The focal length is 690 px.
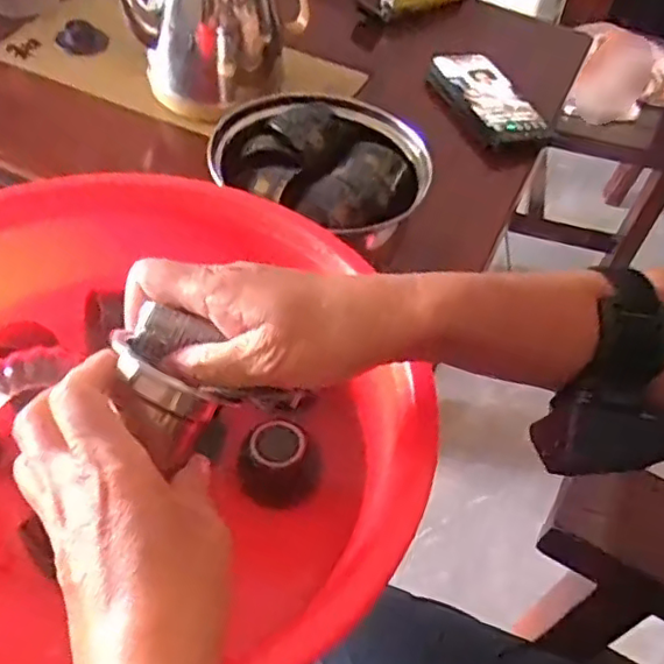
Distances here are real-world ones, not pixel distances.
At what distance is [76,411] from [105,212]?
220mm

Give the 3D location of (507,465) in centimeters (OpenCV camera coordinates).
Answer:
(33.2, 25.5, 129.3)

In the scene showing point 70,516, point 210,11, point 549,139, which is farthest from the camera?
point 549,139

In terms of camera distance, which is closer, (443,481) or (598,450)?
(598,450)

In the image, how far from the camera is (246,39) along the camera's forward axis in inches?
27.12

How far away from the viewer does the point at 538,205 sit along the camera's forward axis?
1544 millimetres

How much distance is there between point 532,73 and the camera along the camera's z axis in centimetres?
104.8

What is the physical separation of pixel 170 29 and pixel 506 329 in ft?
1.619

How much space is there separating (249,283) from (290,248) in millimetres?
161

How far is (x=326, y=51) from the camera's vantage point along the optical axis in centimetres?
79.0

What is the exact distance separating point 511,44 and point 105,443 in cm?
91.4

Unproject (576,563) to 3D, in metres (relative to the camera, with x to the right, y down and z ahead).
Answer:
(0.190, 0.181, 0.524)

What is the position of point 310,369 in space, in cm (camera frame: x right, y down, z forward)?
(-0.9, 1.7, 30.3)

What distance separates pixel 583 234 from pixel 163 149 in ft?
3.356

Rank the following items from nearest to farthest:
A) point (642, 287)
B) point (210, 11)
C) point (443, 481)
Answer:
point (642, 287) < point (210, 11) < point (443, 481)

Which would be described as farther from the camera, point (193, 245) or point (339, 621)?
point (193, 245)

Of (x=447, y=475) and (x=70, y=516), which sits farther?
(x=447, y=475)

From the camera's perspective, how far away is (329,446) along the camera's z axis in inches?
17.11

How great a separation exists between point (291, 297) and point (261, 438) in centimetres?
14.4

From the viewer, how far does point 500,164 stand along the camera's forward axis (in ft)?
2.436

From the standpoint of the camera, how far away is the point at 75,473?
263mm

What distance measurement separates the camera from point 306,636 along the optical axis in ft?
0.929

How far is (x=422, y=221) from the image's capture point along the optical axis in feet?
2.571
